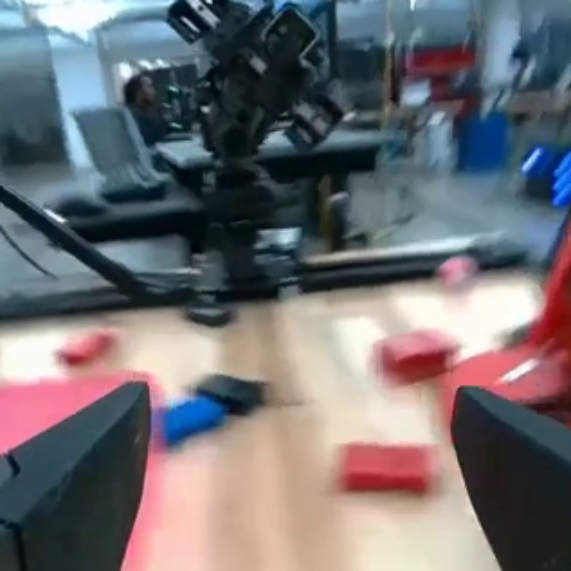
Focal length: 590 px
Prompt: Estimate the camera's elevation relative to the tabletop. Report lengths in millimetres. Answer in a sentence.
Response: It's 251 millimeters up.

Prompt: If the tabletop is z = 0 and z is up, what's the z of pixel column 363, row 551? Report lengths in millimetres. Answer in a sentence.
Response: Its height is 0 millimeters.

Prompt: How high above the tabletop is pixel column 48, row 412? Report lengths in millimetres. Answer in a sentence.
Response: Its height is 48 millimeters.

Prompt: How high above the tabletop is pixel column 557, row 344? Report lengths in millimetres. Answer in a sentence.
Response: Its height is 61 millimeters.

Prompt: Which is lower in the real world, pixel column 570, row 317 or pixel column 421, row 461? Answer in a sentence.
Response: It's pixel column 421, row 461.

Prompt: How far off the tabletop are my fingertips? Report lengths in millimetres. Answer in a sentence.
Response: I'd estimate 194 millimeters.

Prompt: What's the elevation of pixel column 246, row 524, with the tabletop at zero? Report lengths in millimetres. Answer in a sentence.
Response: Its height is 0 millimeters.

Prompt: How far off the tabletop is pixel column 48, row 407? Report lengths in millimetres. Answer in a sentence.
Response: It's 51 millimeters up.

